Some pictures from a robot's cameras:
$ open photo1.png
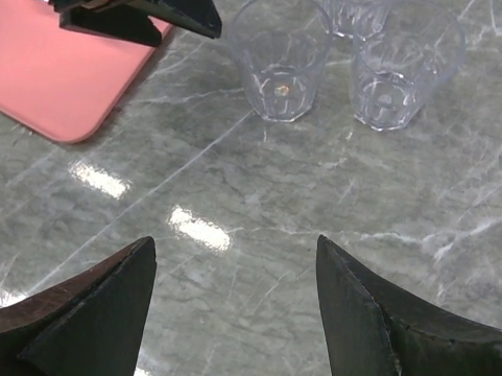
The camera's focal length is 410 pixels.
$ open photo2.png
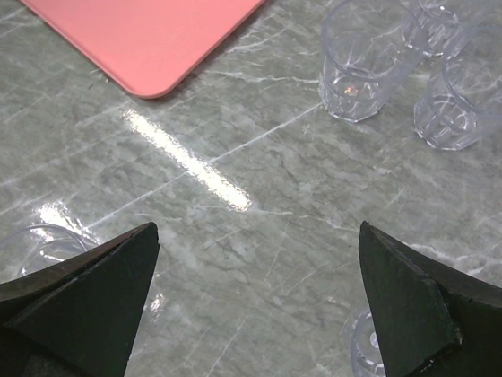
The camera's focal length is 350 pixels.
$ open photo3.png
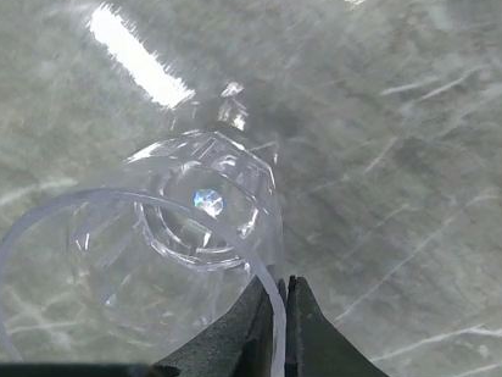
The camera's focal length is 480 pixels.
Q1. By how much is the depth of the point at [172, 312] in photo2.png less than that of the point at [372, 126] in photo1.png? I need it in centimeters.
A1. 7.1

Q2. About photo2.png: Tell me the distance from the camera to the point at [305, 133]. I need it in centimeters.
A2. 35.7

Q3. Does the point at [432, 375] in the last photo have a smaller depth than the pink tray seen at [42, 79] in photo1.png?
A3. yes

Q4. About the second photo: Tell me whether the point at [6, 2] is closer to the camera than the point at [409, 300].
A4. no

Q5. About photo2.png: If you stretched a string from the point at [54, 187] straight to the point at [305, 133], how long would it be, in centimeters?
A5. 25.8

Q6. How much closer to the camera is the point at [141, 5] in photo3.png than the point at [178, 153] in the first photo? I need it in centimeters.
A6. 20.7

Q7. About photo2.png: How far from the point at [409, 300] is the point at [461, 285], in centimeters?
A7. 1.6

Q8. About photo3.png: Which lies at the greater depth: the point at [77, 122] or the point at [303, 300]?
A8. point at [77, 122]

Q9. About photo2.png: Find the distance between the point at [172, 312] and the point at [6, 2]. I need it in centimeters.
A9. 41.0

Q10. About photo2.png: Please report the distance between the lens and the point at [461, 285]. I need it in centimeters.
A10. 7.9

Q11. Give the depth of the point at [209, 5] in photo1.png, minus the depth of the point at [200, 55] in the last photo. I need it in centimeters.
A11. 9.4

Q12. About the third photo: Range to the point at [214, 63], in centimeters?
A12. 19.9

